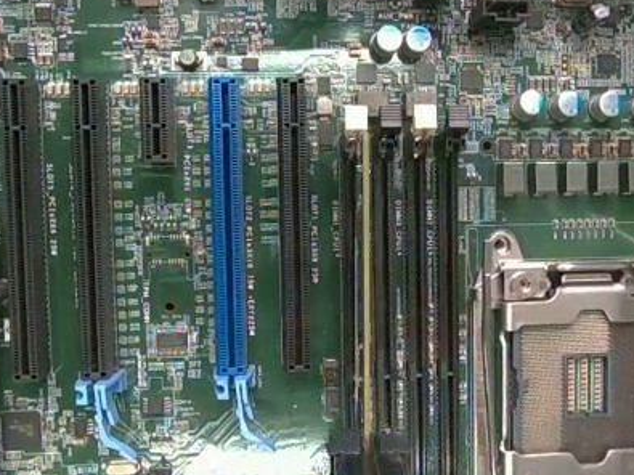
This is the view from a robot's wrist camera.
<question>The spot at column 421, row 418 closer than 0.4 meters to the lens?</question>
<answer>Yes.</answer>
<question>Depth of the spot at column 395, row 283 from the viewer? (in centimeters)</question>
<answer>Estimated at 20.2 centimeters.</answer>
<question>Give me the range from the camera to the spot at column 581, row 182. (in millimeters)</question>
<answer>I'd estimate 200 millimeters.</answer>
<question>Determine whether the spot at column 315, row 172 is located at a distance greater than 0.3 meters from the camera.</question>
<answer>No.</answer>
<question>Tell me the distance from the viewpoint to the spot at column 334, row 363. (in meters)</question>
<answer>About 0.203 meters from the camera.</answer>
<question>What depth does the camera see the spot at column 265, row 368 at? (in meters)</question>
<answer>I'd estimate 0.202 meters.</answer>
